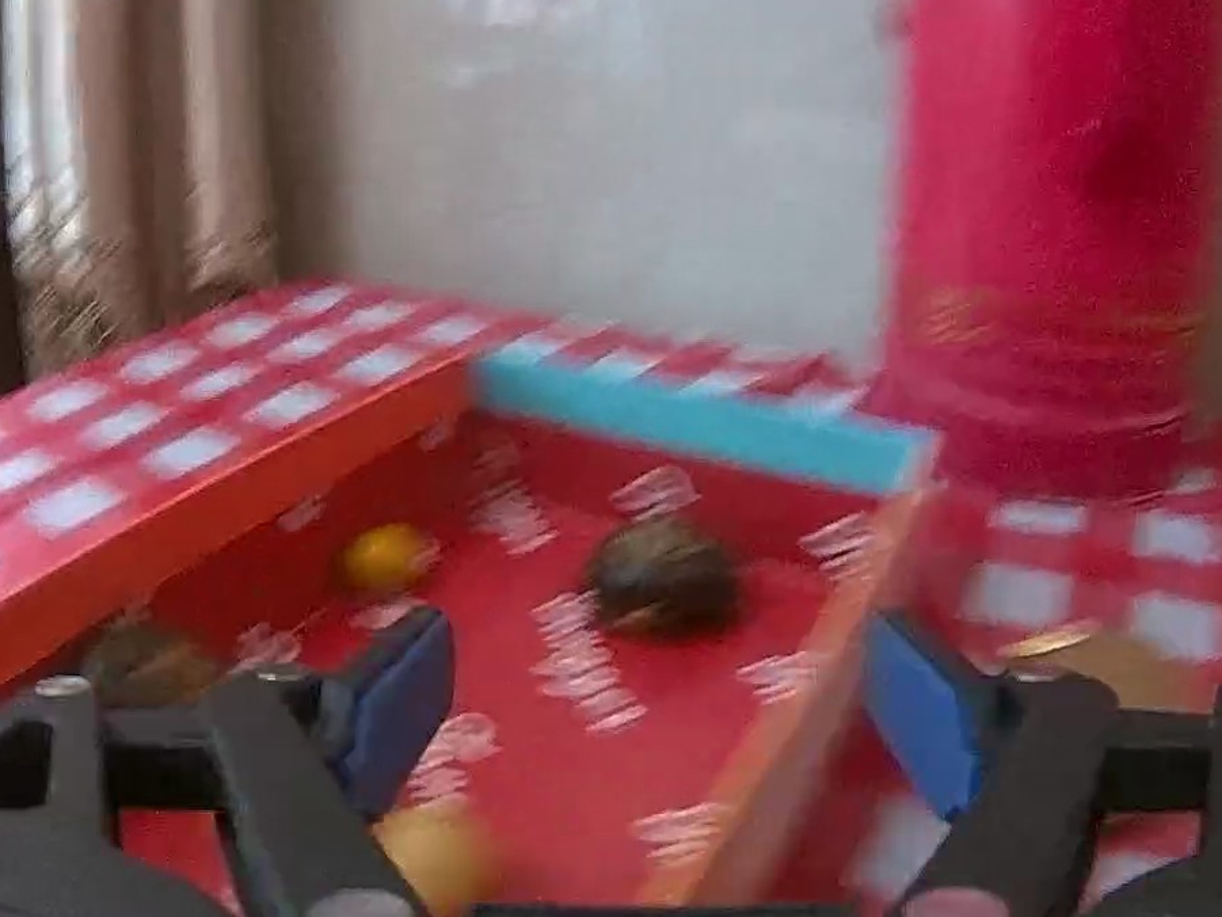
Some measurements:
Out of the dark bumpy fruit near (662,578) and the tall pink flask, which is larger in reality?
tall pink flask

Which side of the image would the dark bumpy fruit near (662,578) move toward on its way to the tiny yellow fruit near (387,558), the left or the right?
left

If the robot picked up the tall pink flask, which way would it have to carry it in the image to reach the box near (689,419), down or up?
down

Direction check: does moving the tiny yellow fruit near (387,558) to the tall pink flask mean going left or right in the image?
right

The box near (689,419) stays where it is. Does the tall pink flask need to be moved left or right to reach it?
left

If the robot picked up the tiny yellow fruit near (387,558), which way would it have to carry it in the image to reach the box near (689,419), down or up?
up

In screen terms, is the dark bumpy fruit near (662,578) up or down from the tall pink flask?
down

